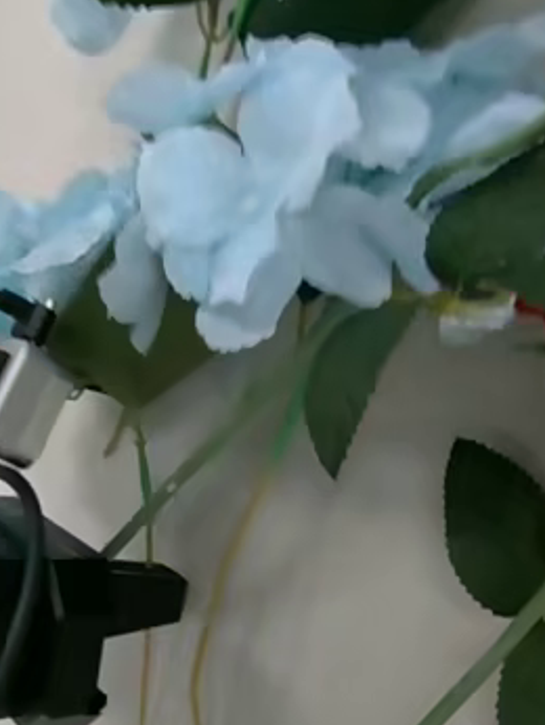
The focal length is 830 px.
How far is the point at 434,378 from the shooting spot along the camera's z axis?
0.288m

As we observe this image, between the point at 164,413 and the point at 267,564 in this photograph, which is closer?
the point at 267,564

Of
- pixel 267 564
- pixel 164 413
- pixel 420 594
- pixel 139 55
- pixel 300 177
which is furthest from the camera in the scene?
pixel 139 55

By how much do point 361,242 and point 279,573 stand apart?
157 mm

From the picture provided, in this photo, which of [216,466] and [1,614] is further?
[216,466]

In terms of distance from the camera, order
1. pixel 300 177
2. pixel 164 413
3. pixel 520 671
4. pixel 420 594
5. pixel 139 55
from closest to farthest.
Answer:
pixel 300 177 < pixel 520 671 < pixel 420 594 < pixel 164 413 < pixel 139 55

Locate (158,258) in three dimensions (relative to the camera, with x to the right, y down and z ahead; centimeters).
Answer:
(-3.6, -3.2, 26.0)

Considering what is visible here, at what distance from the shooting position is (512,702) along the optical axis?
0.238m

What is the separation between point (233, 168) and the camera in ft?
0.721

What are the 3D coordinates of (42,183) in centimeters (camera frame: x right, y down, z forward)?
(-13.6, -10.6, 49.0)

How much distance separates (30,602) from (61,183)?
28.4 cm

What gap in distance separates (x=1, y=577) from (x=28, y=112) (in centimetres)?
34.0

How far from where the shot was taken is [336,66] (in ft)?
0.715

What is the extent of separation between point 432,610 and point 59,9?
317 millimetres

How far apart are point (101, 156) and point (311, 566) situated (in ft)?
0.844

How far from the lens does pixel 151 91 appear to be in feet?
0.793

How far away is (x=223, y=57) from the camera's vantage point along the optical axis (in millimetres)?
386

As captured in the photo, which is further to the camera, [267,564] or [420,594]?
[267,564]

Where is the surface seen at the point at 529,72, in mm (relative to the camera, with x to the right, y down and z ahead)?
(72, -82, 244)

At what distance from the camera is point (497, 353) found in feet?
0.898

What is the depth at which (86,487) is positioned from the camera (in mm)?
417

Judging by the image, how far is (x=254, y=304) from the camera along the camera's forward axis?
0.210 m

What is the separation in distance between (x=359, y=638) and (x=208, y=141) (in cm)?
17.9
